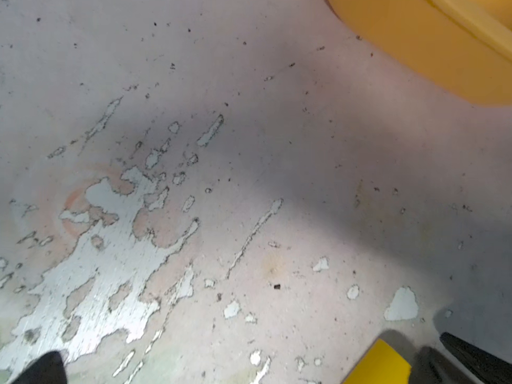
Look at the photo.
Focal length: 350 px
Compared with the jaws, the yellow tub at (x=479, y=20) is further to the right in the image.
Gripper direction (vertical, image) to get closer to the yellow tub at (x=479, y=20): up.
